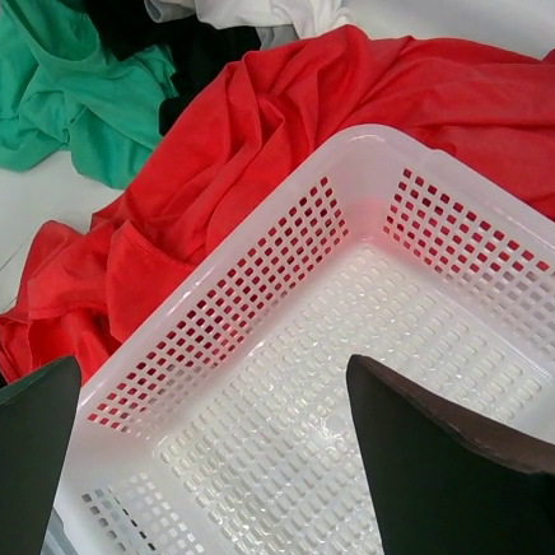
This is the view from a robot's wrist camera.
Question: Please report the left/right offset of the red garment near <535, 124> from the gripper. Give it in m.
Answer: 0.249 to the right

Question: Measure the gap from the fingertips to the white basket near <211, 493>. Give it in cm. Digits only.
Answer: 29.2

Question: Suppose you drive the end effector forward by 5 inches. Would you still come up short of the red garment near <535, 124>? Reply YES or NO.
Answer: YES.

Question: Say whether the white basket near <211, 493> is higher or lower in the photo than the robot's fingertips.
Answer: Lower.

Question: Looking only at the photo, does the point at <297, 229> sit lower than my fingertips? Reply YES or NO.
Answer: NO.

